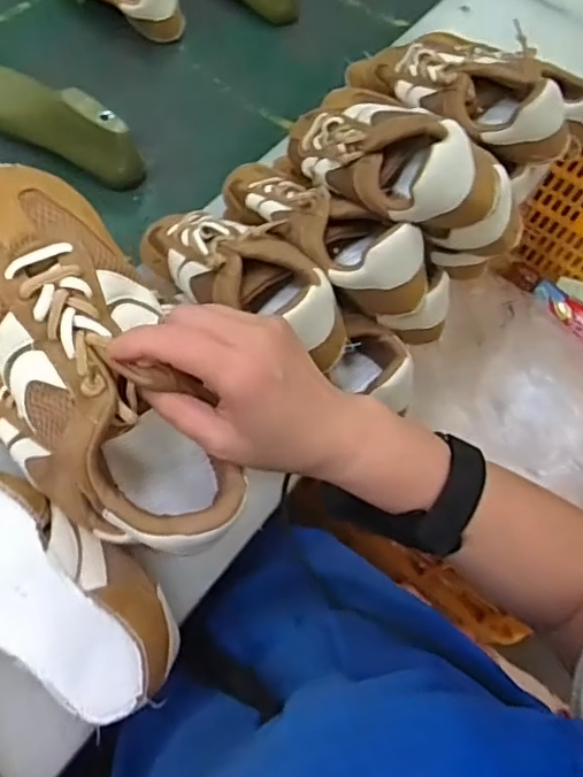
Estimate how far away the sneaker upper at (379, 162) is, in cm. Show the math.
Endpoints: (289, 135), (495, 191)
Physical span ≈ 18.1 cm
Apparent span = √((495 − 289)² + (191 − 135)²) = 213 px
Focal length ≈ 660 px
Depth = focal length × physical span ÷ apparent span = 660 × 18.1 ÷ 213 = 56.1 cm
